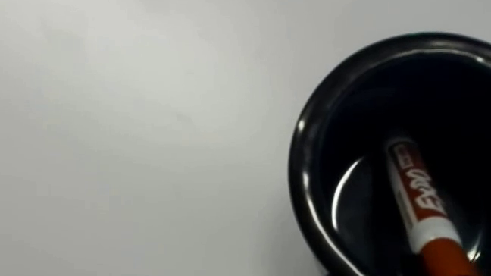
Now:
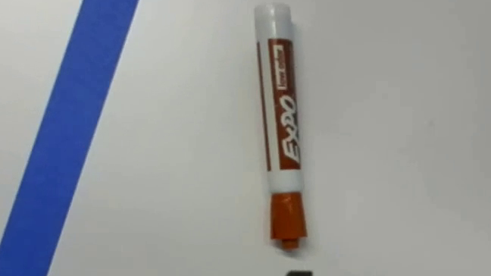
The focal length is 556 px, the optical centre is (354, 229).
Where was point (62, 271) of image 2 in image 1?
out of view
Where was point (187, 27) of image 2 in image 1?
out of view
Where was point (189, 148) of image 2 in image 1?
out of view
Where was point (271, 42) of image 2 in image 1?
out of view
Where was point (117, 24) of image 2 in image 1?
out of view
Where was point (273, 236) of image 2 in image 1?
out of view
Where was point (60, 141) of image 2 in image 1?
out of view
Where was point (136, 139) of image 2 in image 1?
out of view
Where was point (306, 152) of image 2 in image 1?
out of view
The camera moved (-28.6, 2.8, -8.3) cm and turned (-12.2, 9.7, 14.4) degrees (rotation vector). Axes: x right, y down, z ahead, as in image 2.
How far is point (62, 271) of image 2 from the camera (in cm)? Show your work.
Match in image 1: out of view, so can't triangulate
Depth by eye ~ 26.7 cm
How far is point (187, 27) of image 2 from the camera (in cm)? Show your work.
Match in image 1: out of view, so can't triangulate
Depth by eye ~ 27.7 cm
